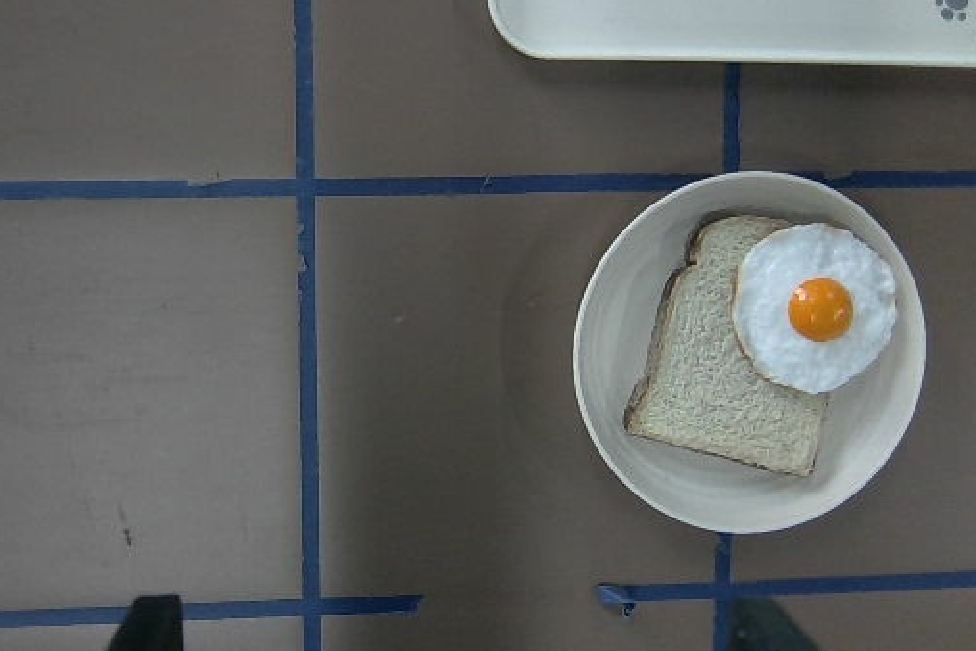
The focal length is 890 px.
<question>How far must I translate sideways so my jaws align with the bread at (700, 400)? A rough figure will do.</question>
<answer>It's 161 mm to the right.</answer>
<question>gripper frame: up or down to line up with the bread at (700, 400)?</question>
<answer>It's down in the gripper's frame.</answer>
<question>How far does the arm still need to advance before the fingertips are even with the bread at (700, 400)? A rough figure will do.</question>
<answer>I'd say 327 mm.</answer>
